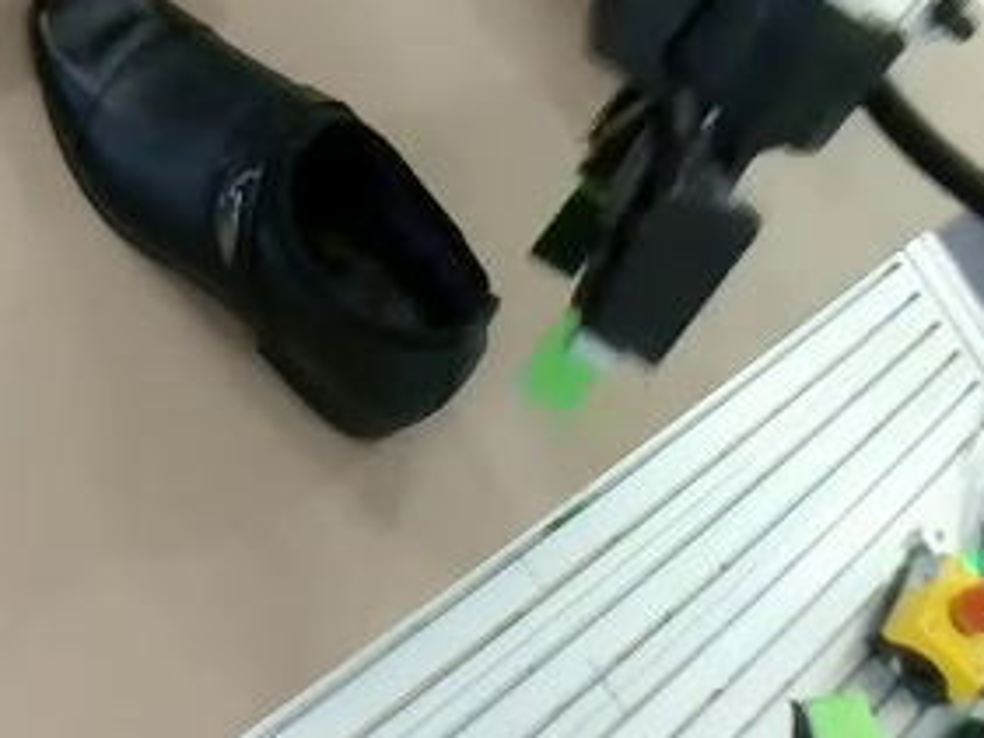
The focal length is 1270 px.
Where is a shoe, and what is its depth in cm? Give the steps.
Position in the image: (246, 180)
Edge pixels: (175, 270), (329, 98)
Apparent size = √((329 - 175)² + (270 - 98)²) = 231 px
Real size ≈ 10.1 cm
Depth = focal length × real size / apparent size = 1270 × 10.1 / 231 = 55.5 cm
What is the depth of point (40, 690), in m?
0.48
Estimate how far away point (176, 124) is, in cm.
53.0
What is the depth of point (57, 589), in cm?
49.9
